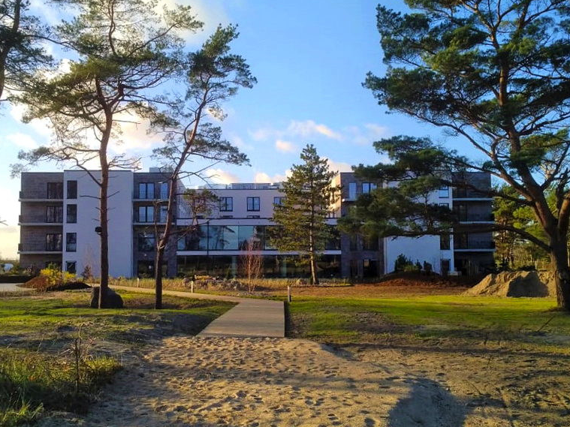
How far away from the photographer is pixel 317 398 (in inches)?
262

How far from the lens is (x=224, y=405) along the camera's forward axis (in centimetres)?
628

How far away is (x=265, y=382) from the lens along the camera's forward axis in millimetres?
7591

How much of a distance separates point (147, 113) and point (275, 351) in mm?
10615

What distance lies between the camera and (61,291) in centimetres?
2990

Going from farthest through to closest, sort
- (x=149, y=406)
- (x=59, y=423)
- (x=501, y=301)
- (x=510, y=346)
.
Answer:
(x=501, y=301)
(x=510, y=346)
(x=149, y=406)
(x=59, y=423)

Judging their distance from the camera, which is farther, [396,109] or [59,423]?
[396,109]

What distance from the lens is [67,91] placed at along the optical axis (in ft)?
37.8

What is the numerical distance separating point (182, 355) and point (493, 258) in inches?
2060

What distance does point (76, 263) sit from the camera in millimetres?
52677

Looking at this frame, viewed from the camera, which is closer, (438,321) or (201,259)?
(438,321)

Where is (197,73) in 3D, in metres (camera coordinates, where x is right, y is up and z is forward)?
(-2.85, 4.55, 17.56)

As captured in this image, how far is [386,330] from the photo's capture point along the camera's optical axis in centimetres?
1363

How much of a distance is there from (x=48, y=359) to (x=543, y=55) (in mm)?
13587

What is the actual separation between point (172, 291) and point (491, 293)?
56.2ft

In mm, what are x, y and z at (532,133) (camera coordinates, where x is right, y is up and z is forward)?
(7551, 2451, 16825)

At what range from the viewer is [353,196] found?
5354cm

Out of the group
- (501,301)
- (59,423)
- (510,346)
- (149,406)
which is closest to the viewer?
(59,423)

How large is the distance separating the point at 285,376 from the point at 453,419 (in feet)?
8.39

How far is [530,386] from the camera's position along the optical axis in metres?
8.08

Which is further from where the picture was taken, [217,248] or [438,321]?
[217,248]

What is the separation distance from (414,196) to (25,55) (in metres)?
10.9

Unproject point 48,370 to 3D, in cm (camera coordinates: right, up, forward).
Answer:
(-277, -184, 633)
